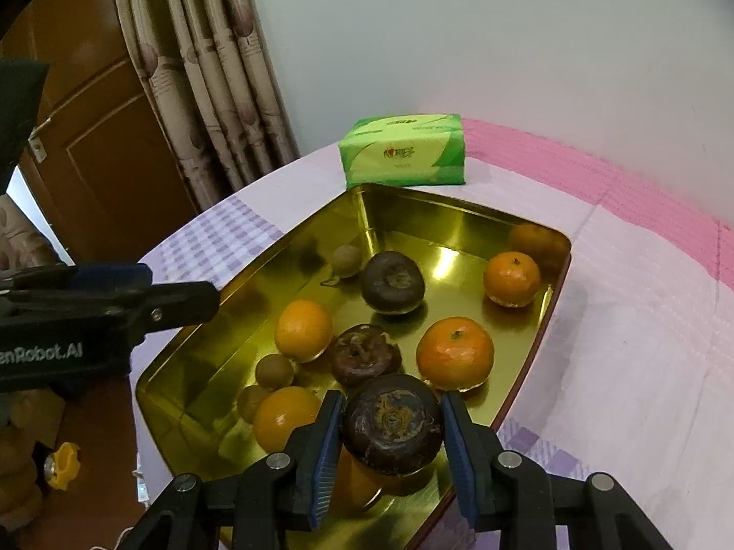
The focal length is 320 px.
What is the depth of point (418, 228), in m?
0.249
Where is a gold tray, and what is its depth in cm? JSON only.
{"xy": [187, 392], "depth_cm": 18.3}
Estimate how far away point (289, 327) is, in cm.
18.1
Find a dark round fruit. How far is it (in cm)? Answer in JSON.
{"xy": [392, 420], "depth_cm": 10.3}
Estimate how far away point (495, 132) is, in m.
0.422
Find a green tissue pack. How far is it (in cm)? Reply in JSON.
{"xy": [404, 150], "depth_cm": 29.5}
